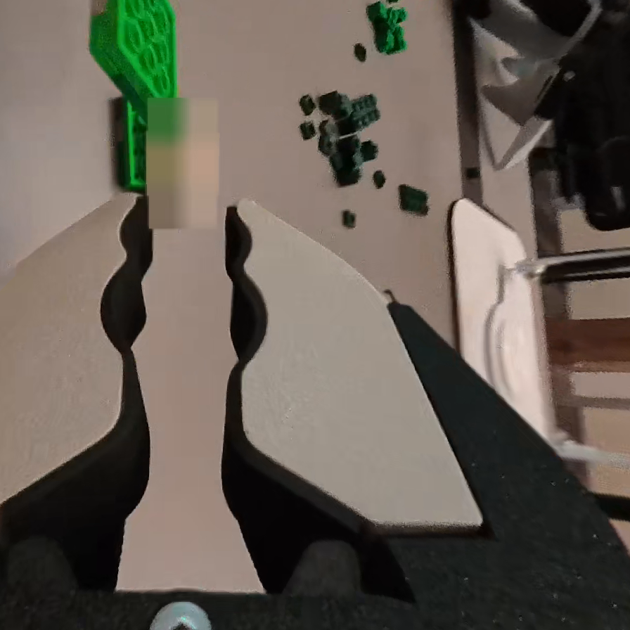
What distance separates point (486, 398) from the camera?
Around 87 millimetres
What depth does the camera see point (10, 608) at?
Around 50 millimetres
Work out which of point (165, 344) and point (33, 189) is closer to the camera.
Point (33, 189)
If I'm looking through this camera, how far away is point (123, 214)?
Around 108 millimetres
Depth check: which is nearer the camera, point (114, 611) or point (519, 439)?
Point (114, 611)
